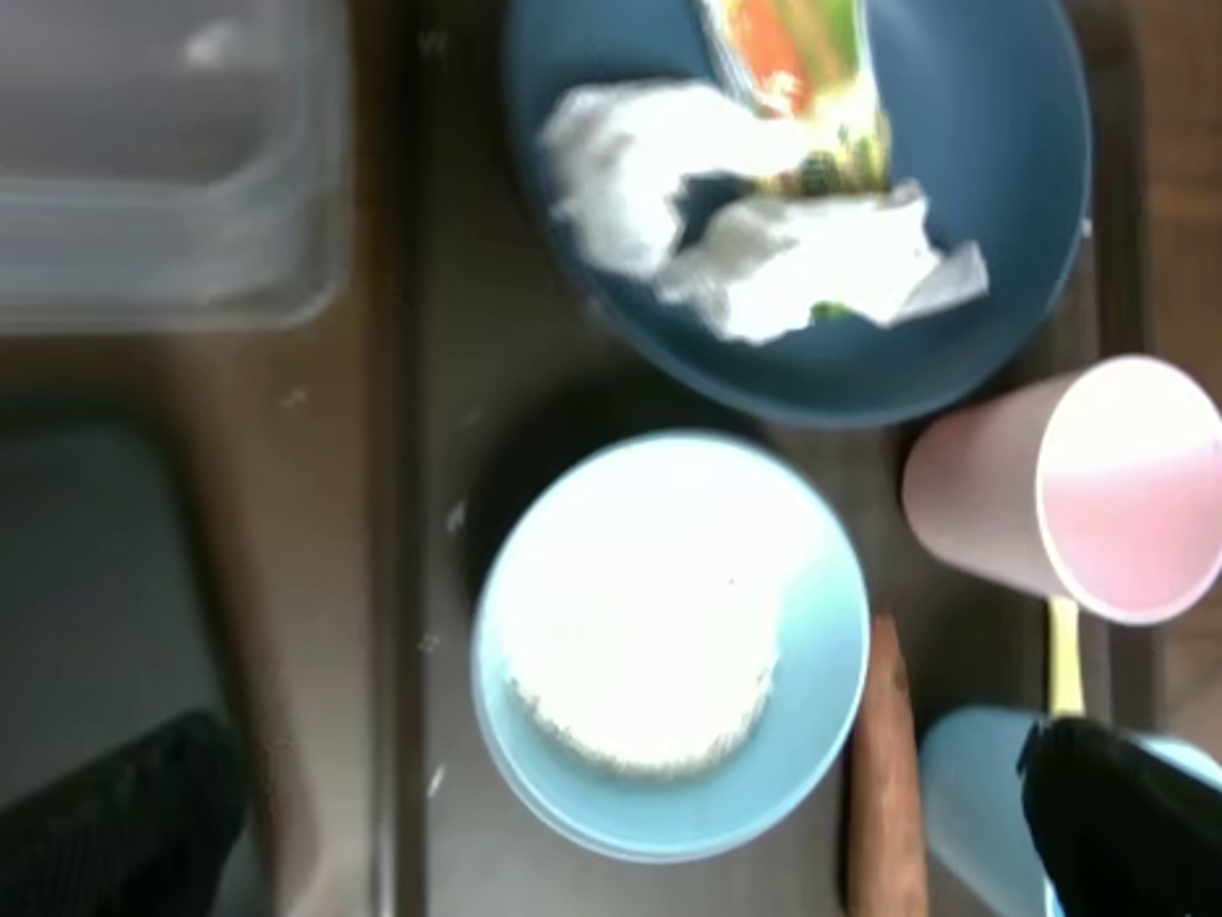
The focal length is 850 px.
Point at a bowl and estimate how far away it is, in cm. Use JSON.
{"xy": [682, 495], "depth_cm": 26.8}
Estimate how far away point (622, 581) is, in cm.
27.9
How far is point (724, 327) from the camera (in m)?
0.265
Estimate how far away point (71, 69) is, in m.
0.245
